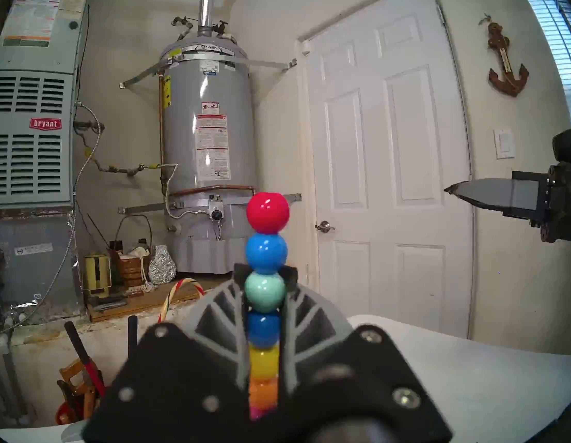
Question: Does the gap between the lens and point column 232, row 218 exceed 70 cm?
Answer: Yes.

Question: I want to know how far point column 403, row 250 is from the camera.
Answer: Maybe 119.4 cm.

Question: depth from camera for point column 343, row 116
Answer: Estimated at 135.4 cm.

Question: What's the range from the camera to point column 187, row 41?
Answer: It's about 136.5 cm away.

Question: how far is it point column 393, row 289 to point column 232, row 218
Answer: roughly 92.7 cm

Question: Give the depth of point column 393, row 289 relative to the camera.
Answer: About 123.7 cm from the camera.

